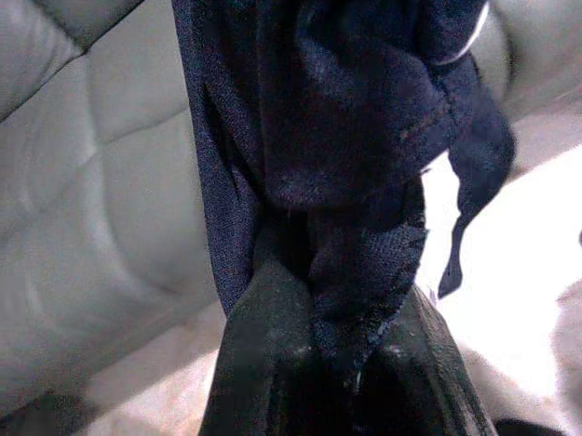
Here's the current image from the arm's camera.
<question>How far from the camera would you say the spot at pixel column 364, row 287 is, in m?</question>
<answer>0.060</answer>
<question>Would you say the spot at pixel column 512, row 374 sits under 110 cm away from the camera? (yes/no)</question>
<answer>Yes.</answer>
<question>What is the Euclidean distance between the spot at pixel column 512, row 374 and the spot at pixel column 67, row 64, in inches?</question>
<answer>37.7</answer>
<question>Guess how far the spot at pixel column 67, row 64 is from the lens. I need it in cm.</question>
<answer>70.3</answer>
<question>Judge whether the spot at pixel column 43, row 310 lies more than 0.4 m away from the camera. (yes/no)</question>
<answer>Yes.</answer>
